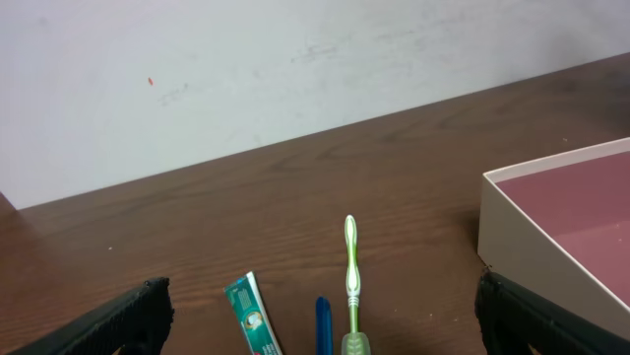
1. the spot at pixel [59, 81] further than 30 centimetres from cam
yes
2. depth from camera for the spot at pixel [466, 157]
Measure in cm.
approx. 44.8 centimetres
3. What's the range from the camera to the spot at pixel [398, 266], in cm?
approx. 31.3 centimetres
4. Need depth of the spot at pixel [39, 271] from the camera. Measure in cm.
approx. 44.0 centimetres
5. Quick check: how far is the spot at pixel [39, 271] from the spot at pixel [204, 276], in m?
approx. 0.271 metres
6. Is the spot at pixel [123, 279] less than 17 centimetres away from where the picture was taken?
no
